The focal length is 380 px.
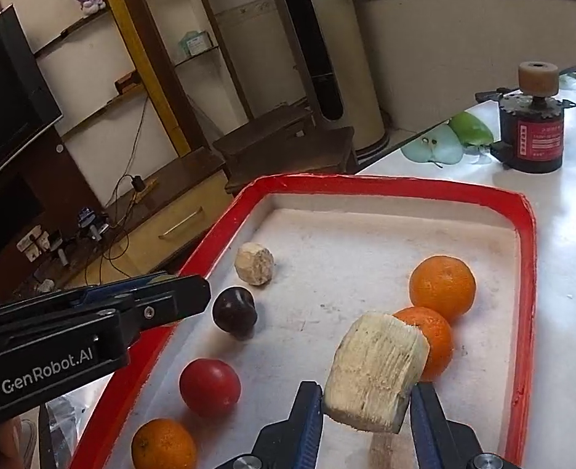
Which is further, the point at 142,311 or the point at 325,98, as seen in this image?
the point at 325,98

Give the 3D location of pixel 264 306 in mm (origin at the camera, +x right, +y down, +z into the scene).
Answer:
(-15, 45, 236)

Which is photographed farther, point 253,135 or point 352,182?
point 253,135

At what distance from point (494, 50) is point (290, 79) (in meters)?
1.16

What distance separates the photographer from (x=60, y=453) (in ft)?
0.62

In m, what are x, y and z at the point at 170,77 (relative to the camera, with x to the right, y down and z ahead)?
(-0.620, -0.797, 1.748)

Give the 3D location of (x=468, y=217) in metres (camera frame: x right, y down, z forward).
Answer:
(0.120, -0.014, 0.235)

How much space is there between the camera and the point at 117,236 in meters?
1.59

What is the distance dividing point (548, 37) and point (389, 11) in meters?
0.86

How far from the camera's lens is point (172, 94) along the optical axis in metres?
1.80

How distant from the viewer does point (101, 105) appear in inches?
67.72

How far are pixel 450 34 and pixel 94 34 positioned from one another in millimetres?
1687

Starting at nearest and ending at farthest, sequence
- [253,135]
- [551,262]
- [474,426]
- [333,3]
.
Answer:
[474,426], [551,262], [253,135], [333,3]

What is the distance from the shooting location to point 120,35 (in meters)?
1.60

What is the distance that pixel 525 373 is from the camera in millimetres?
127

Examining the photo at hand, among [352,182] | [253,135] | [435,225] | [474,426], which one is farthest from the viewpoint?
[253,135]

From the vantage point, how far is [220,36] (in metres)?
1.69

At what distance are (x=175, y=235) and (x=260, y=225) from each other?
1495 mm

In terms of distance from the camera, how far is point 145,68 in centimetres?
168.9

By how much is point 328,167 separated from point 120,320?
0.94m

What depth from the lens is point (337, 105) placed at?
6.120ft

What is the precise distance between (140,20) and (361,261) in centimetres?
186.8

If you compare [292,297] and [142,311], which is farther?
[292,297]
